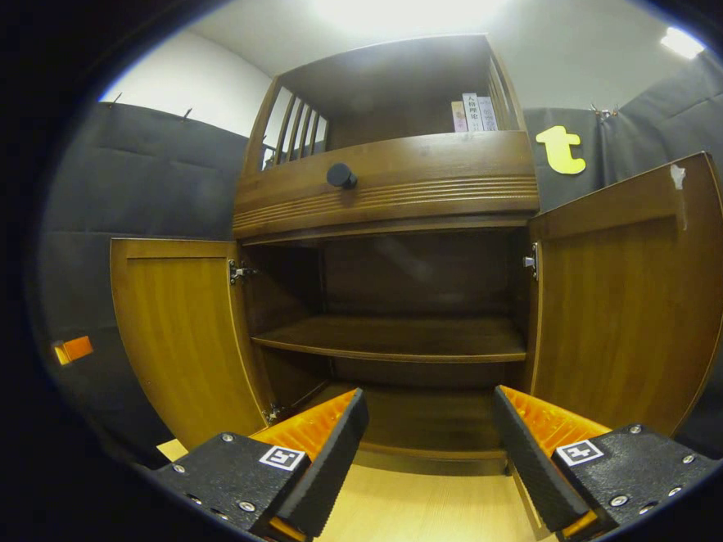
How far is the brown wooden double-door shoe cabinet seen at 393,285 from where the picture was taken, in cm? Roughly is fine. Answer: About 68cm.
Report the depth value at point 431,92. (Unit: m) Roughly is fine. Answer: The camera is 0.59m from point 431,92.
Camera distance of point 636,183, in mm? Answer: Point 636,183 sits about 80mm away.
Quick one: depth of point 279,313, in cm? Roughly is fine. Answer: I'd say 58cm.
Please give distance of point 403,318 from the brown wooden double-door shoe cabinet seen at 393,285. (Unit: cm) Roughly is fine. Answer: Around 12cm, point to point.
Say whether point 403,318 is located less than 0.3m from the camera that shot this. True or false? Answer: false
